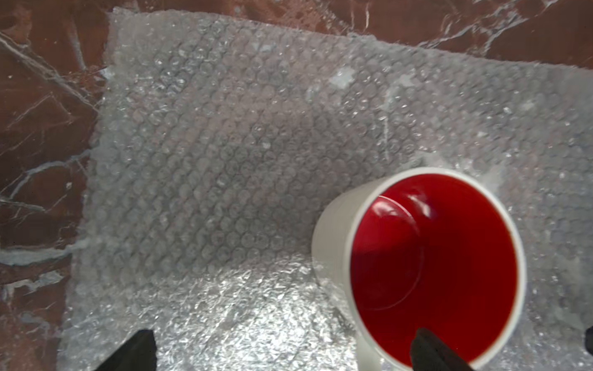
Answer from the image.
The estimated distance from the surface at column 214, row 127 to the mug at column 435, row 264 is 0.17 meters.
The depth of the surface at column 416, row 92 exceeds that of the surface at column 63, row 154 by 0.04 meters.
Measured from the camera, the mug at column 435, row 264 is 0.19 meters away.
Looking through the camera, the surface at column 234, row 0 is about 0.21 meters away.
